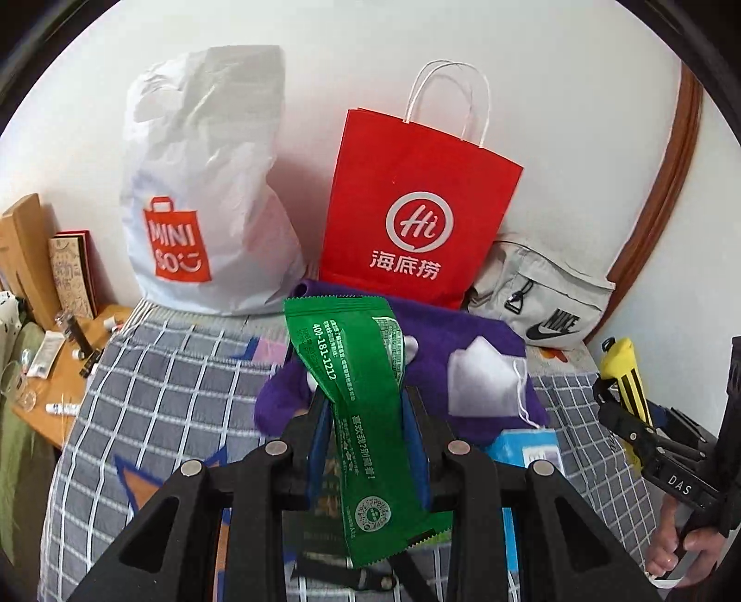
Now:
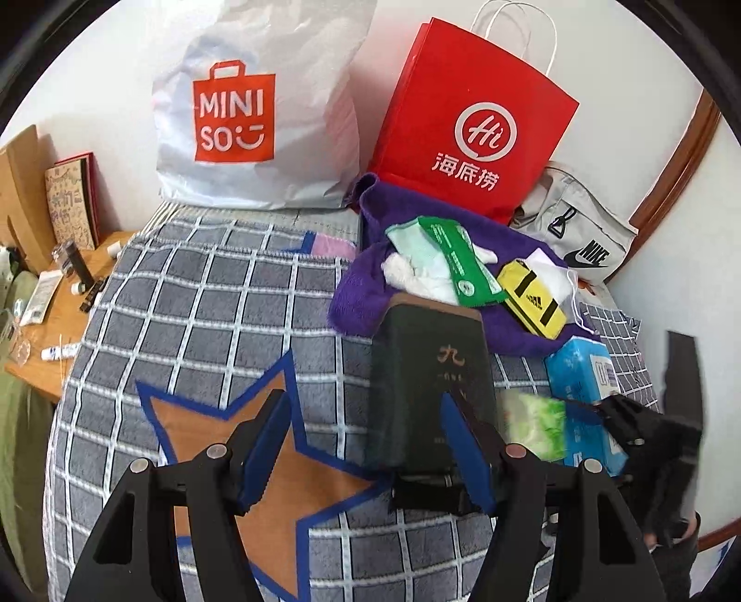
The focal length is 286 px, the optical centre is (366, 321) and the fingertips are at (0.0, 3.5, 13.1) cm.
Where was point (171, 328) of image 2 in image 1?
[140, 417]
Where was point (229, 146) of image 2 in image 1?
[176, 268]
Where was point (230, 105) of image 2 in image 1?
[170, 236]
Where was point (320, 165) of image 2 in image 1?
[254, 280]
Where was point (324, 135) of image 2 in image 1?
[250, 257]
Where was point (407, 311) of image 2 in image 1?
[303, 426]
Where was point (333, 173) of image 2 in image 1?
[270, 284]
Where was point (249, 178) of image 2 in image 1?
[198, 294]
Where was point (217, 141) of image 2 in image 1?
[167, 264]
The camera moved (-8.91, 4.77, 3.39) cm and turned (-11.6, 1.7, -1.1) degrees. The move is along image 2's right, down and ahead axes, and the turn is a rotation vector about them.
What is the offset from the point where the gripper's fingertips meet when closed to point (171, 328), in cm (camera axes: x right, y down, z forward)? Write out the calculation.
In image 1: (140, 417)
Lens distortion: too large to triangulate
Estimated depth ≈ 19.6 cm
Right of the camera ≈ -16.1 cm
Down from the camera ≈ 0.5 cm
Offset = (right, down, depth) − fingertips = (-16.1, 0.5, 19.6) − (0.0, 3.5, 13.1) = (-16.1, -3.0, 6.5) cm
Between the fingers? no
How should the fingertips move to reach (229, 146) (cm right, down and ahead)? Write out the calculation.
In image 1: (176, 268)
Lens distortion: too large to triangulate
Estimated depth ≈ 20.3 cm
Right of the camera ≈ -12.5 cm
Down from the camera ≈ -16.1 cm
Offset = (right, down, depth) − fingertips = (-12.5, -16.1, 20.3) − (0.0, 3.5, 13.1) = (-12.5, -19.6, 7.2) cm
Between the fingers? no
